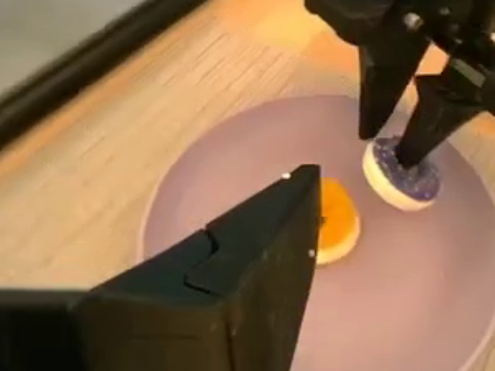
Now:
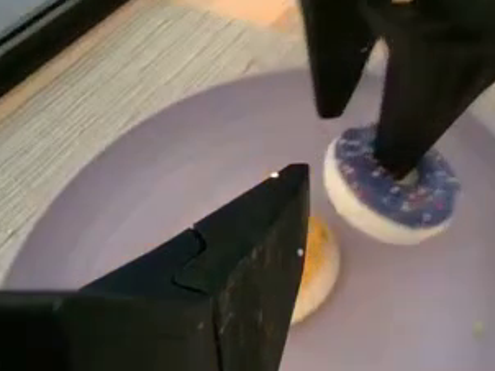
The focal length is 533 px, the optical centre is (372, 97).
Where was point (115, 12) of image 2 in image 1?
[178, 23]
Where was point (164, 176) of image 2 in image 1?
[238, 158]
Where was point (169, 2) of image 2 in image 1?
[221, 21]
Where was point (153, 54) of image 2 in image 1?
[213, 63]
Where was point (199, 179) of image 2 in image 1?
[260, 163]
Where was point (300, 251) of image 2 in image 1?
on the gripper
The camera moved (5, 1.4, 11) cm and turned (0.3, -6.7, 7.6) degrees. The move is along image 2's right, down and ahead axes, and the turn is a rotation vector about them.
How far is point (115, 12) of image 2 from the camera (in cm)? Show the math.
Match in image 1: (178, 23)
Lens distortion: small
Without the rotation = (178, 23) rotated by (-0.3, 6.7, -7.6) degrees = (238, 50)
Shift in x = 238 - 115 = 123 px
Pixels from centre = 238 - 372 = -134 px
Depth = (focal length × move right - pixels from centre × move ahead) / shift = (533 × 5 - (-134) × 11) / 123 = (2665 - (-1474)) / 123 = 4139 / 123 = 33.7 cm
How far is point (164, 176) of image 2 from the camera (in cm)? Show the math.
Match in image 1: (238, 158)
Lens distortion: small
Without the rotation = (238, 158) rotated by (-0.3, 6.7, -7.6) degrees = (312, 172)
Shift in x = 312 - 164 = 148 px
Pixels from centre = 312 - 372 = -60 px
Depth = (focal length × move right - pixels from centre × move ahead) / shift = (533 × 5 - (-60) × 11) / 148 = (2665 - (-660)) / 148 = 3325 / 148 = 22.5 cm
